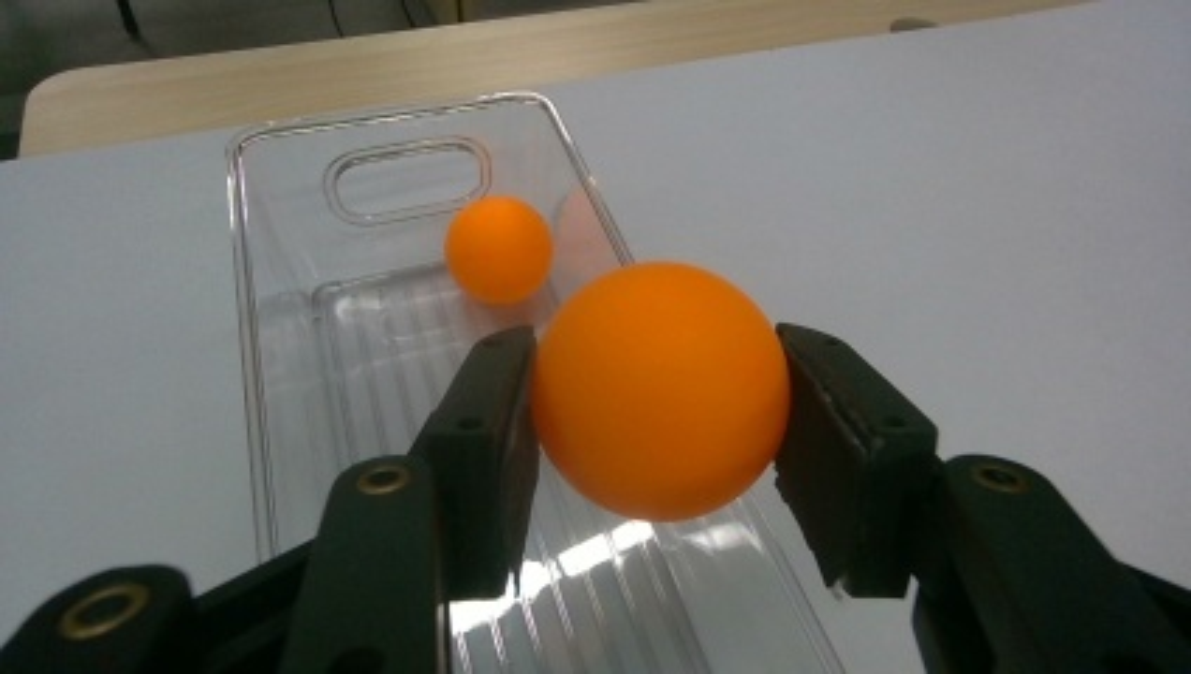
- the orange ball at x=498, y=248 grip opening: 3.8 centimetres
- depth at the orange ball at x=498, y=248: 21.6 centimetres
